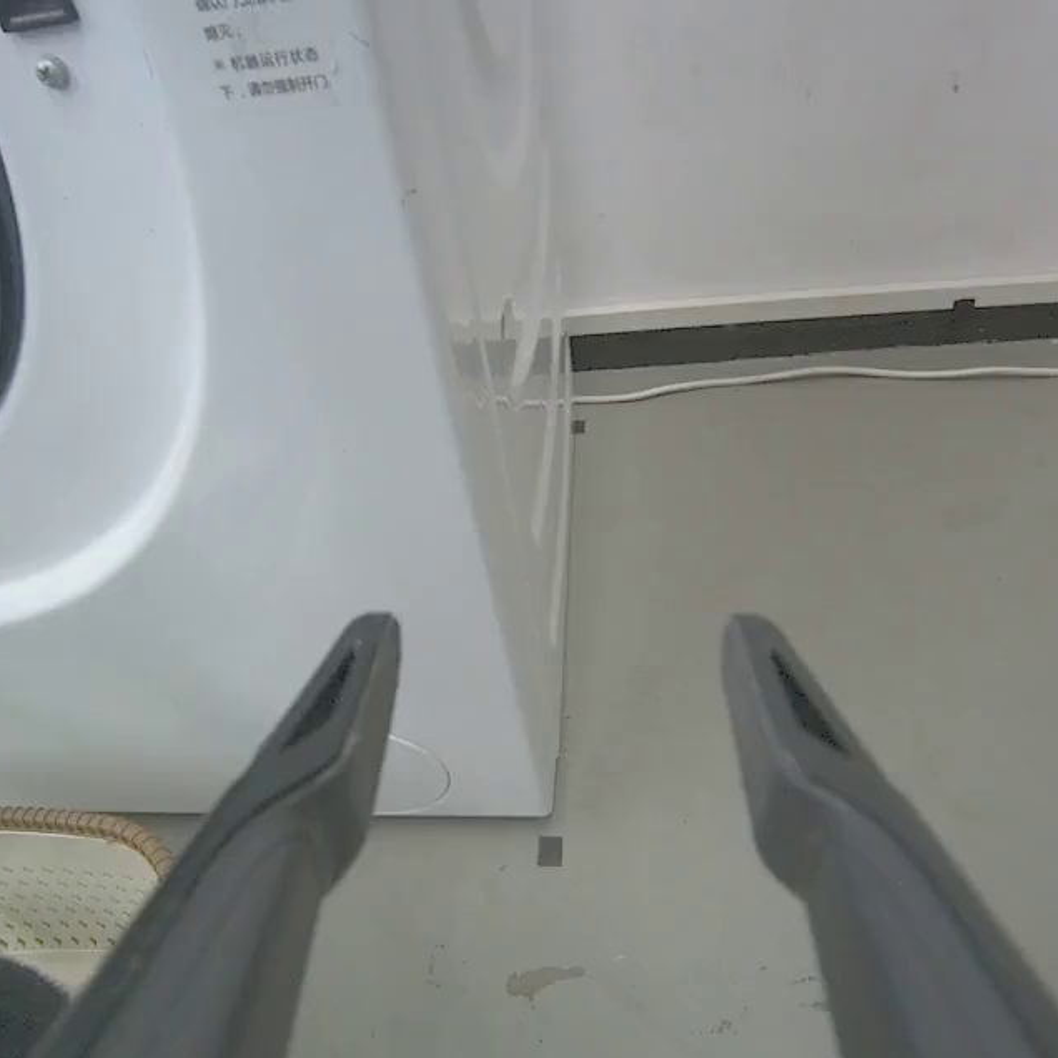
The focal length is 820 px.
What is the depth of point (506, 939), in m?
0.503
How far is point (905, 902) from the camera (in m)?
0.070
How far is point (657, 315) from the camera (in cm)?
83.0
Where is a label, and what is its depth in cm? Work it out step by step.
Location: (271, 44)
Edge pixels: (203, 55), (336, 55)
Size in the image = 336 − 203 = 133 px
Real size ≈ 3.5 cm
Distance = focal length × real size / size in the image = 820 × 3.5 / 133 = 21.6 cm
